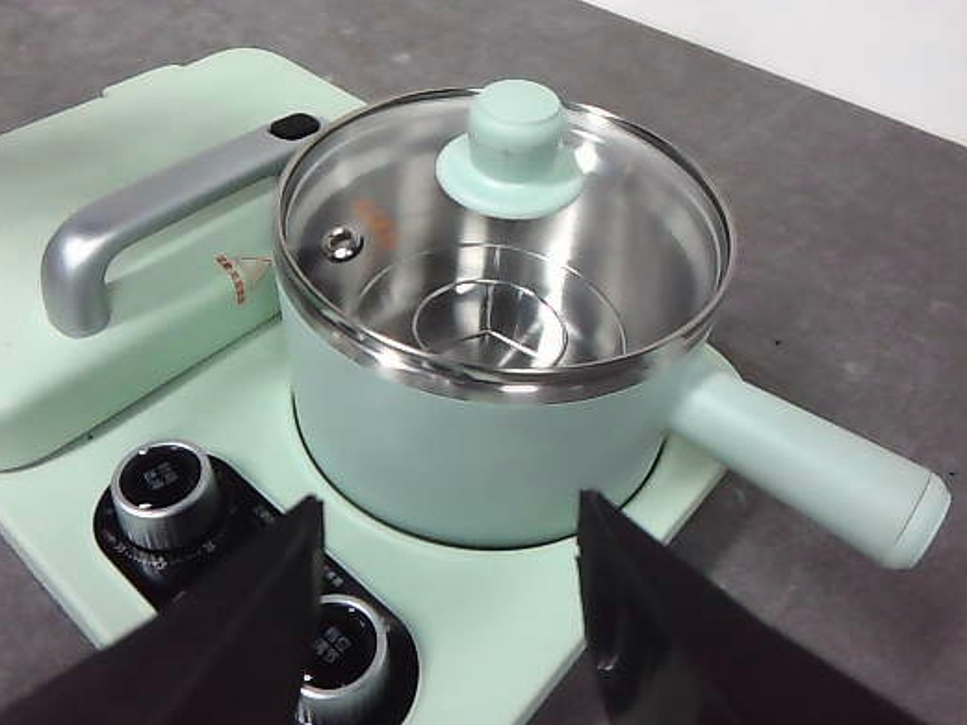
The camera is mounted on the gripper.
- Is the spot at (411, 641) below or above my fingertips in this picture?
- The spot at (411, 641) appears below the fingertips in the picture.
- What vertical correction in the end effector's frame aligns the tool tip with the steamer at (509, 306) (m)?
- Shift 0.036 m down.
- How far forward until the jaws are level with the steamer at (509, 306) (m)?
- That'd be 0.190 m.
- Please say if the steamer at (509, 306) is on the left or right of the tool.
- Confirmed: right.
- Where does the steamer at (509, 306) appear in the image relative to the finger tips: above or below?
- The steamer at (509, 306) appears above the finger tips in the image.
